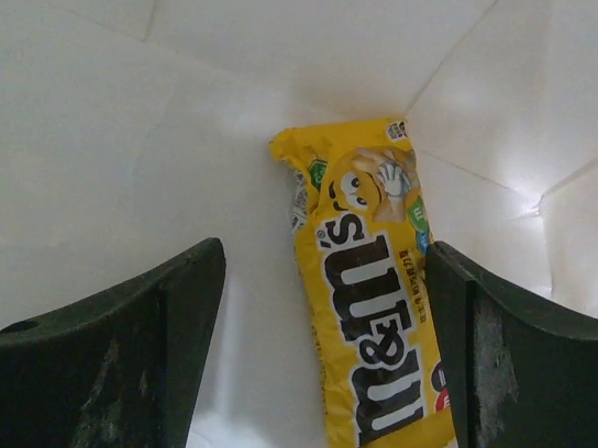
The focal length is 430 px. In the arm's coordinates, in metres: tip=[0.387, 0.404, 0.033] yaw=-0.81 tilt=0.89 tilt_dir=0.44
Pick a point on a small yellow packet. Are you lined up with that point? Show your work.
Small yellow packet: pixel (363, 237)
Going straight down, the gripper lands at: (332, 245)
Gap right in the image ≈ 0.010 m
Gap up in the image ≈ 0.003 m
Image right, in the arm's axes = (cos(yaw), sin(yaw)) = (cos(-0.81), sin(-0.81)) = (0.689, -0.724)
Image up, in the arm's axes = (-sin(yaw), cos(yaw)) = (0.724, 0.689)
Move = gap right × image right + gap up × image up = 0.010 × (0.689, -0.724) + 0.003 × (0.724, 0.689) = (0.009, -0.005) m
Goal = tip + move = (0.387, 0.404) + (0.009, -0.005) = (0.396, 0.399) m
Length of the move = √(0.009² + (-0.005)²) = 0.010 m
Lined up (within 0.02 m)? 0.010 < 0.02, so yes
